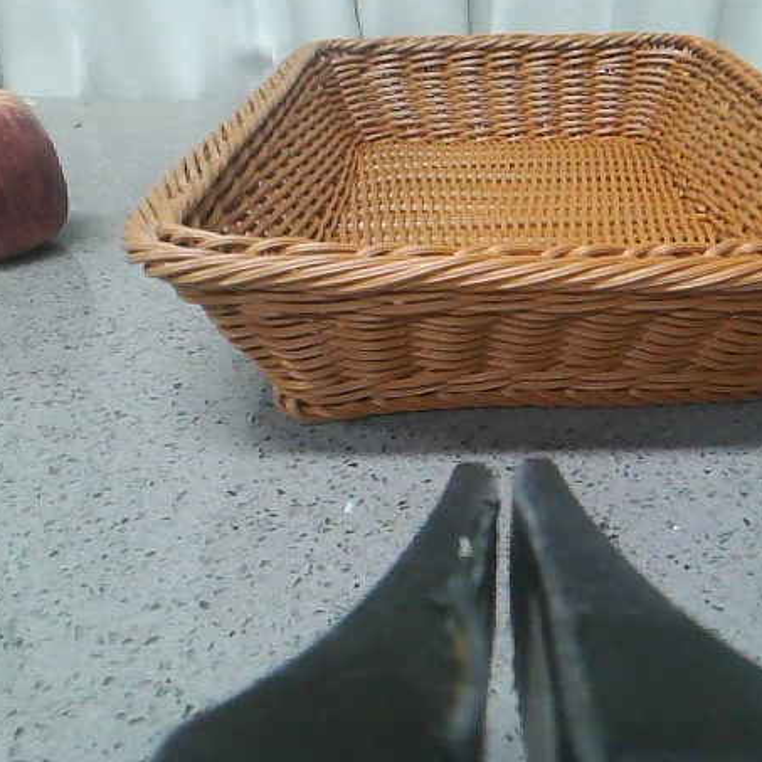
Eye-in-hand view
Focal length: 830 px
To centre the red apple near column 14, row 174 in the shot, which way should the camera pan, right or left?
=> Left.
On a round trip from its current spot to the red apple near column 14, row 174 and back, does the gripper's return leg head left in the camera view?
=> No.
